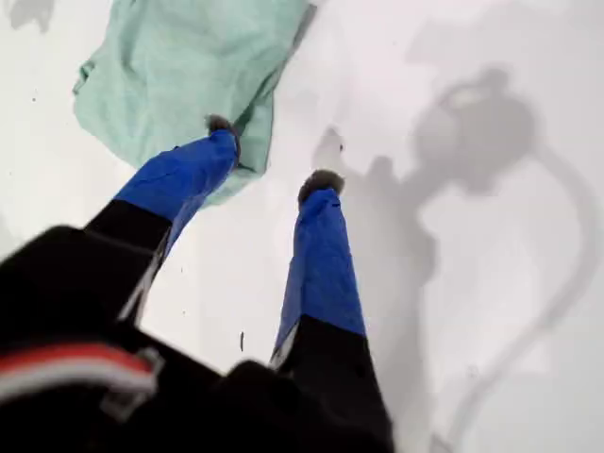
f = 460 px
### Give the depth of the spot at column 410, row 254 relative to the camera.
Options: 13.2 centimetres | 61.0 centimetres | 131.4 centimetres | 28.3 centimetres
28.3 centimetres

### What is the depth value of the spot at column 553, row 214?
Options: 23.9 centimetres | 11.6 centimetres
23.9 centimetres

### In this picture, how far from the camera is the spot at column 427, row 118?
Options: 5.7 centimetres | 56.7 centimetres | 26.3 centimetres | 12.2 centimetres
26.3 centimetres

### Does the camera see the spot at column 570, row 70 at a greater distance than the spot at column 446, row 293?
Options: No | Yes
No

